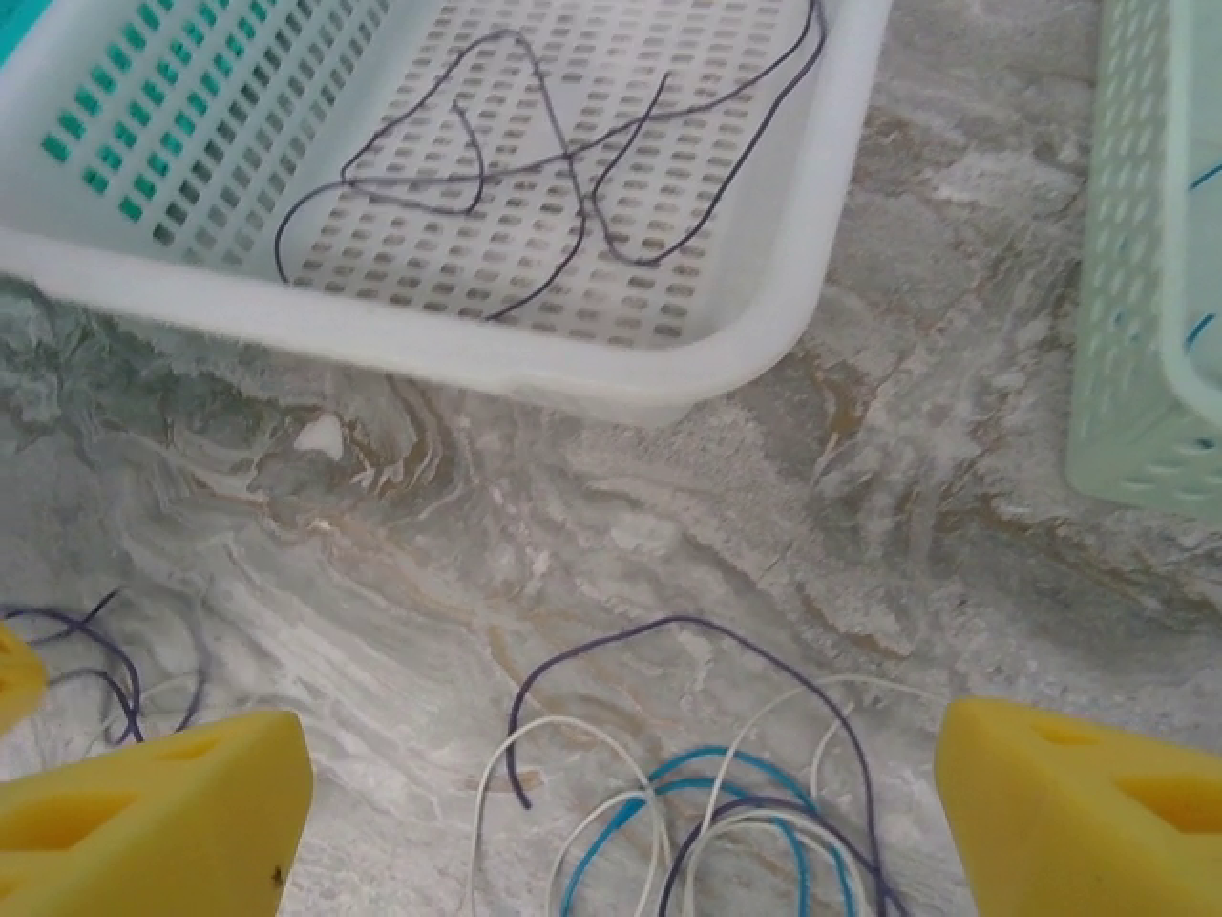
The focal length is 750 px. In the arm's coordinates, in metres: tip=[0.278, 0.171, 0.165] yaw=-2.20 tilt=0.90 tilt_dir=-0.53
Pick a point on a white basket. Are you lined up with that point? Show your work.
White basket: at (172, 123)
Spot straight below the gripper: (686, 788)
Error right in the picture ≈ -0.175 m
Error up in the picture ≈ 0.228 m
Picture right, in the arm's axes = (cos(yaw), sin(yaw)) = (cos(-2.20), sin(-2.20)) = (-0.589, -0.808)
Picture up, in the arm's axes = (-sin(yaw), cos(yaw)) = (0.808, -0.589)
Move = error right * picture right + error up * picture up = -0.175 * (-0.589, -0.808) + 0.228 * (0.808, -0.589) = (0.287, 0.007) m
New position = tip + move = (0.278, 0.171) + (0.287, 0.007) = (0.565, 0.178) m
Length of the move = sqrt(0.287^2 + 0.007^2) = 0.287 m
Lined up (within 0.02 m)? 0.287 >= 0.02, so no
